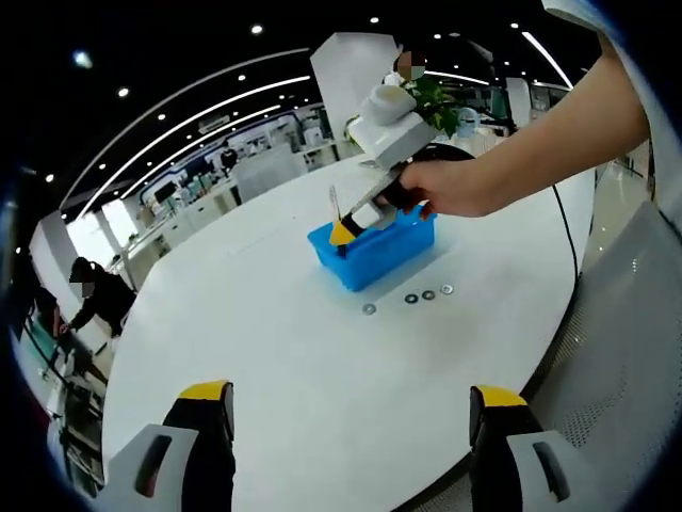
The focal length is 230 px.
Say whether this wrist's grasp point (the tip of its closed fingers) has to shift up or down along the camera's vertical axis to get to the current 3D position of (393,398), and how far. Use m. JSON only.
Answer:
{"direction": "down", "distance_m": 0.050}

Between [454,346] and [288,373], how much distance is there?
0.177 meters

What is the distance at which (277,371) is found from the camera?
0.751 feet

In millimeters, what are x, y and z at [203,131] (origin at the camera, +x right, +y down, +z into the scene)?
(-3246, -3119, 3292)

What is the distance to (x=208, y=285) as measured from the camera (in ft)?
1.413

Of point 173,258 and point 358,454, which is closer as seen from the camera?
point 358,454

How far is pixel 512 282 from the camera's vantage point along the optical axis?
236 millimetres

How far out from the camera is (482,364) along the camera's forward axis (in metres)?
0.176

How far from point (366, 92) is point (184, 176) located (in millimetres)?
4079

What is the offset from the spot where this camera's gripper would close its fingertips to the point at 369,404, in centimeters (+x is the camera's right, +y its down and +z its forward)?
(1.0, 5.7, 6.4)

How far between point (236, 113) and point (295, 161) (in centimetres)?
370.2

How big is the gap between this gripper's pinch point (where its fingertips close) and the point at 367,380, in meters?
0.094

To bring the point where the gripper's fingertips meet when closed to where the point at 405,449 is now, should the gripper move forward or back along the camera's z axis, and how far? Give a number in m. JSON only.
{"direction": "forward", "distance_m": 0.024}

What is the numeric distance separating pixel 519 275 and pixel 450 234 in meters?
0.140

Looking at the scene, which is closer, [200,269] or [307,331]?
[307,331]

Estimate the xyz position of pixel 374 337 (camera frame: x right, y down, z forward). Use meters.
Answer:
(0.022, 0.065, 0.236)

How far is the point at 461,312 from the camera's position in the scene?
0.228 metres

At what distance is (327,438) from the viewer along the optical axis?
161 mm

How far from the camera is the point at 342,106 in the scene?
2.552 m

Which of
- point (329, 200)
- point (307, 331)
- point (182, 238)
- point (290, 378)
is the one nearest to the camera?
point (290, 378)

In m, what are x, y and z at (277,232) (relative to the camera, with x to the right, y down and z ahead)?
(-0.189, -0.111, 0.532)

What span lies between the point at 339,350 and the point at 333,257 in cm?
11.1

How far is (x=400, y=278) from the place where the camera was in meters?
0.296

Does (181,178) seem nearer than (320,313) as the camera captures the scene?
No

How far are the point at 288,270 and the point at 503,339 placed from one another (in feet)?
1.113

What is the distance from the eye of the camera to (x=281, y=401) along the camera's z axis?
199mm

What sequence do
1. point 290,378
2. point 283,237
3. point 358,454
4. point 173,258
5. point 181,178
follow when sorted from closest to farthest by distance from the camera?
point 358,454 < point 290,378 < point 283,237 < point 173,258 < point 181,178
